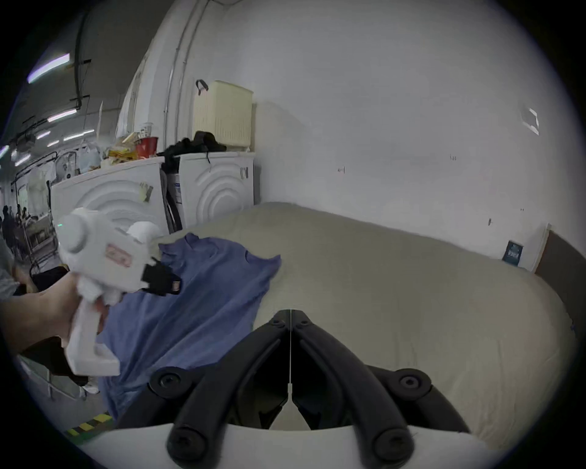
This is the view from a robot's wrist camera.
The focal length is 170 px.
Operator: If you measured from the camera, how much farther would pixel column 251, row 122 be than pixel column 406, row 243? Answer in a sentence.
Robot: Depth-wise, pixel column 251, row 122 exceeds pixel column 406, row 243 by 469 millimeters.
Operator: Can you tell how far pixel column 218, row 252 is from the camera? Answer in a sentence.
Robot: The distance from the camera to pixel column 218, row 252 is 497 millimeters.
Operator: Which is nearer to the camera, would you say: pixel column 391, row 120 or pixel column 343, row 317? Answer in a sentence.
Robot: Of pixel column 343, row 317 and pixel column 391, row 120, the one nearer the lens is pixel column 343, row 317.
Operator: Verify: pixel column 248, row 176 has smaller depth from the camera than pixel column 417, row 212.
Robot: No.
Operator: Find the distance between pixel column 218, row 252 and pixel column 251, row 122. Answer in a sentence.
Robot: Pixel column 218, row 252 and pixel column 251, row 122 are 1061 millimeters apart.
